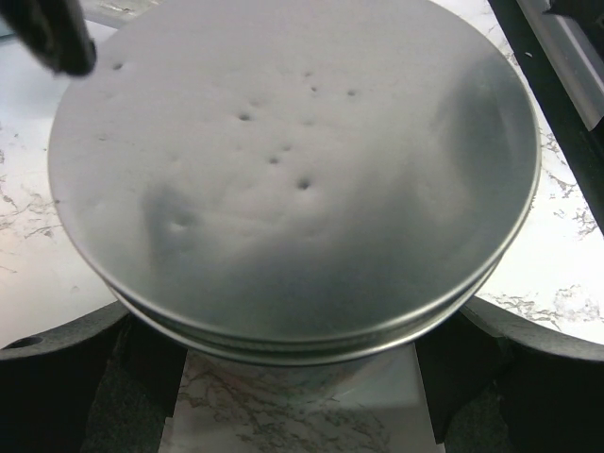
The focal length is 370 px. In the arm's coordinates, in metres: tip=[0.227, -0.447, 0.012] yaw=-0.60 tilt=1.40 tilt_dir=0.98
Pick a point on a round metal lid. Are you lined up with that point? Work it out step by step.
Round metal lid: at (279, 172)
Spot straight below the gripper: (303, 274)
Error right in the image: about 0.001 m
Error up in the image: about -0.020 m, after correcting for the viewing angle (in raw pixels, the point is above the landing spot)
Image right, in the arm's axes = (cos(yaw), sin(yaw)) = (cos(-0.60), sin(-0.60)) = (0.825, -0.565)
Image up, in the arm's axes = (-sin(yaw), cos(yaw)) = (0.565, 0.825)
Move = error right * image right + error up * image up = 0.001 * (0.825, -0.565) + (-0.020) * (0.565, 0.825) = (-0.010, -0.017) m
Goal = tip + move = (0.227, -0.447) + (-0.010, -0.017) = (0.217, -0.464) m
Distance to move = sqrt((-0.010)^2 + (-0.017)^2) = 0.01972 m
Lined up (within 0.02 m)? 0.01972 < 0.02, so yes
